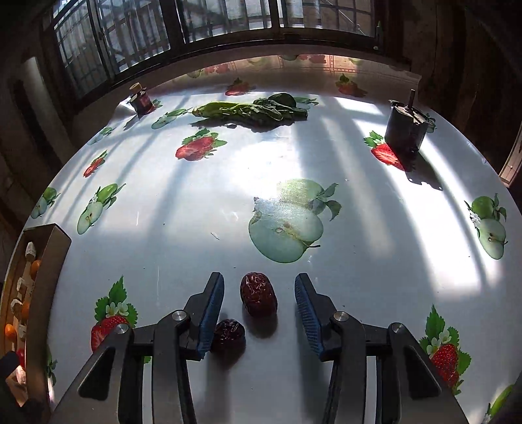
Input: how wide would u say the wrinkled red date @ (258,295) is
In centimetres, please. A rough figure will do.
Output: Roughly 2 cm.
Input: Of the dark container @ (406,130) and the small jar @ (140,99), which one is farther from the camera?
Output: The small jar is more distant.
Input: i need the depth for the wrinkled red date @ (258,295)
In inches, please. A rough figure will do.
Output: Its depth is about 5 in.
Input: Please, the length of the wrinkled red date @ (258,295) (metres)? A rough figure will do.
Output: Somewhere around 0.03 m.
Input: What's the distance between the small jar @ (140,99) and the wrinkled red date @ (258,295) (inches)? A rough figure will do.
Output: That's roughly 23 in.
